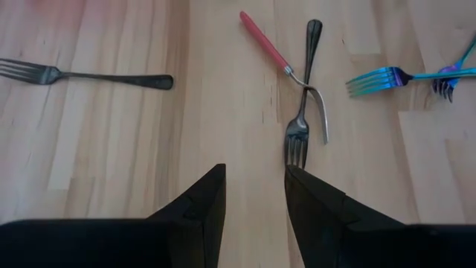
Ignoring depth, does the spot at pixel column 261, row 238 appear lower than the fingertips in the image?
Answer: Yes.
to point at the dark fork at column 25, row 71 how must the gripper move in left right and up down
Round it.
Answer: 27 cm to the left and 3 cm up to line up with the dark fork at column 25, row 71.
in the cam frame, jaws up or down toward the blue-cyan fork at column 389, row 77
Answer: Move the hand up.
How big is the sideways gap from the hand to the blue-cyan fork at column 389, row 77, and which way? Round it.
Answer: Around 16 cm to the right.
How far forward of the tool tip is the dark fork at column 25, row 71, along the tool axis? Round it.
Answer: That'd be 20 cm.
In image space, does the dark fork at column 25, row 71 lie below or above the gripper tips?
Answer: In the photo, the dark fork at column 25, row 71 is above the gripper tips.
